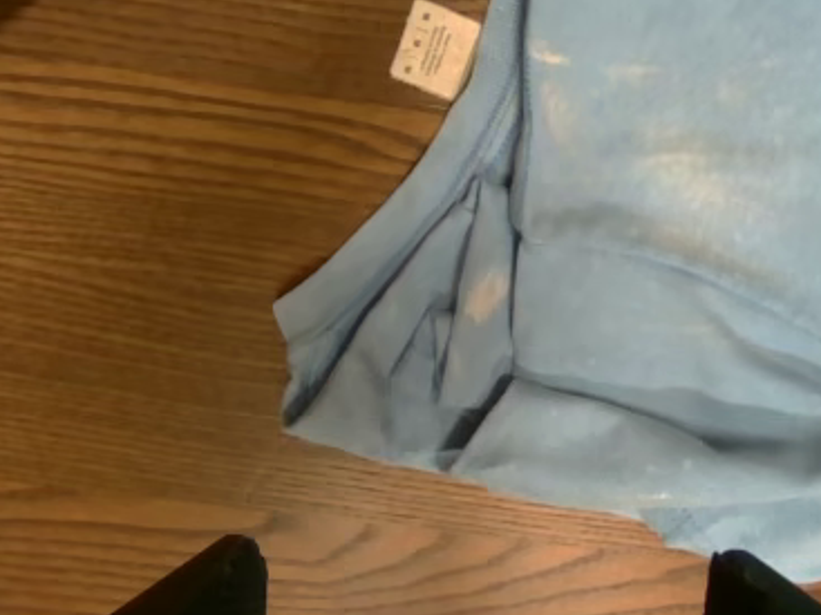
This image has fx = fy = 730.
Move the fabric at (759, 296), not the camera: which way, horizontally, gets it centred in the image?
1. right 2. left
2
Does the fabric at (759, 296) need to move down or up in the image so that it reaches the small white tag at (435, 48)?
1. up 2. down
1
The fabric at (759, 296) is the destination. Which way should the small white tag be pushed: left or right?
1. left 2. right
2
